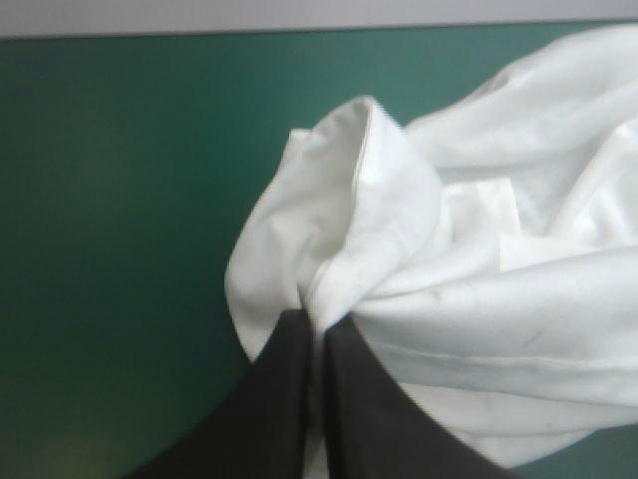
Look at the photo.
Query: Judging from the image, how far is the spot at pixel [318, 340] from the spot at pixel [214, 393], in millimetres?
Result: 184 mm.
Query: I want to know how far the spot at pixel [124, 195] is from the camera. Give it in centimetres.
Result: 31.1 cm.
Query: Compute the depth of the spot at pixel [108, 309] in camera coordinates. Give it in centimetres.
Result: 28.2 cm.
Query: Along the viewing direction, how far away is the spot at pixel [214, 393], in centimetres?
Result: 26.8 cm.
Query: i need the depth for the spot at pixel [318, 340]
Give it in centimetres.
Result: 10.7 cm.
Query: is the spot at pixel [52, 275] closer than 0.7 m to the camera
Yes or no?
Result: Yes.
